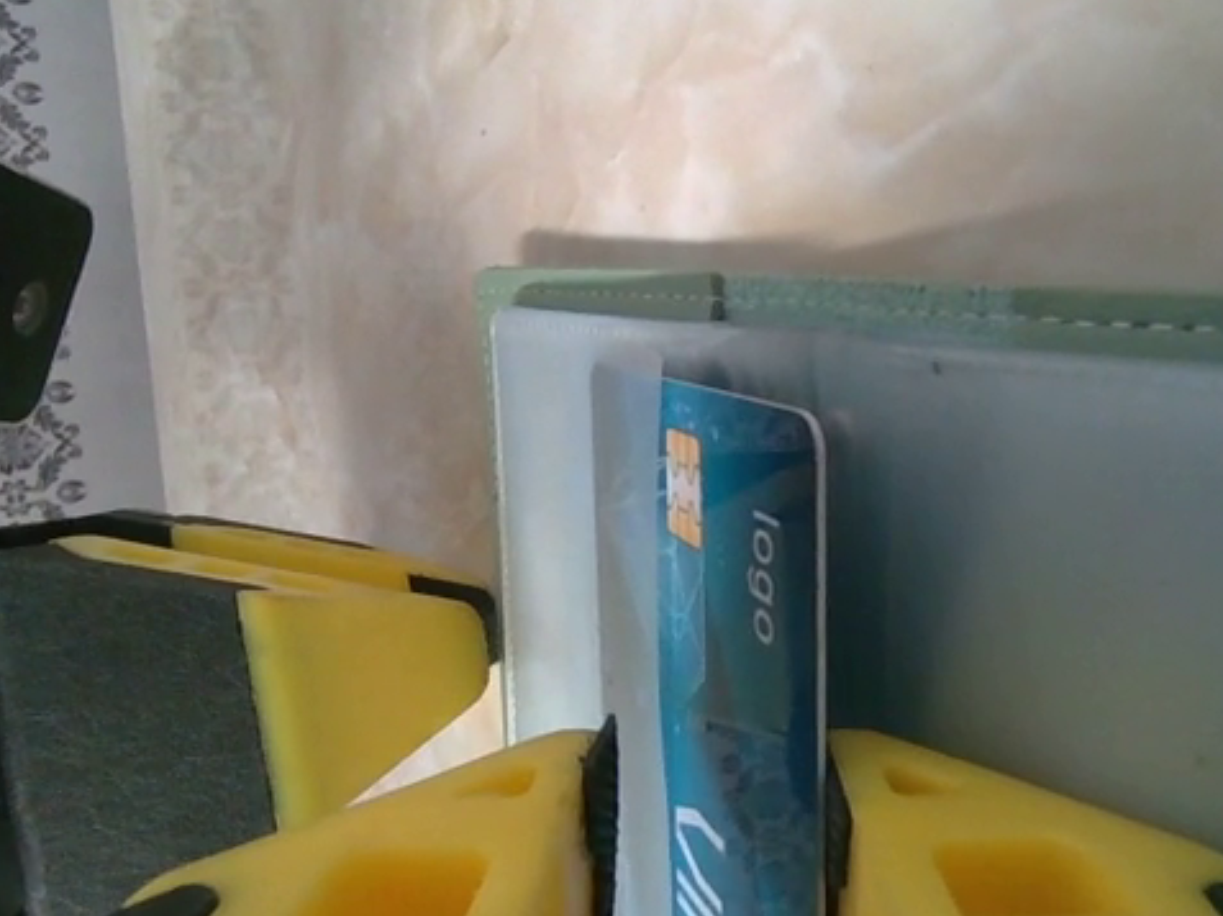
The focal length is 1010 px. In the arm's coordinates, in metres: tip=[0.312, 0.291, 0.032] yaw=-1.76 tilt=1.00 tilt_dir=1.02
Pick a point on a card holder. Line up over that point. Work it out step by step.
Card holder: at (1206, 599)
Spot straight below the gripper: (737, 771)
Error right in the picture ≈ 0.032 m
Error up in the picture ≈ 0.022 m
Picture right, in the arm's axes = (cos(yaw), sin(yaw)) = (cos(-1.76), sin(-1.76)) = (-0.188, -0.982)
Picture up, in the arm's axes = (-sin(yaw), cos(yaw)) = (0.982, -0.188)
Move = error right * picture right + error up * picture up = 0.032 * (-0.188, -0.982) + 0.022 * (0.982, -0.188) = (0.016, -0.036) m
Goal = tip + move = (0.312, 0.291) + (0.016, -0.036) = (0.328, 0.255) m
Length of the move = sqrt(0.016^2 + (-0.036)^2) = 0.039 m
Lined up before the move (within 0.02 m)? 0.039 >= 0.02, so no
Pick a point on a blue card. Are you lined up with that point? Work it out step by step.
Blue card: at (739, 504)
Spot straight below the gripper: (737, 771)
Error right in the picture ≈ -0.002 m
Error up in the picture ≈ 0.025 m
Picture right, in the arm's axes = (cos(yaw), sin(yaw)) = (cos(-1.76), sin(-1.76)) = (-0.188, -0.982)
Picture up, in the arm's axes = (-sin(yaw), cos(yaw)) = (0.982, -0.188)
Move = error right * picture right + error up * picture up = -0.002 * (-0.188, -0.982) + 0.025 * (0.982, -0.188) = (0.025, -0.003) m
Goal = tip + move = (0.312, 0.291) + (0.025, -0.003) = (0.337, 0.288) m
Length of the move = sqrt(0.025^2 + (-0.003)^2) = 0.025 m
Lined up (within 0.02 m)? 0.025 >= 0.02, so no
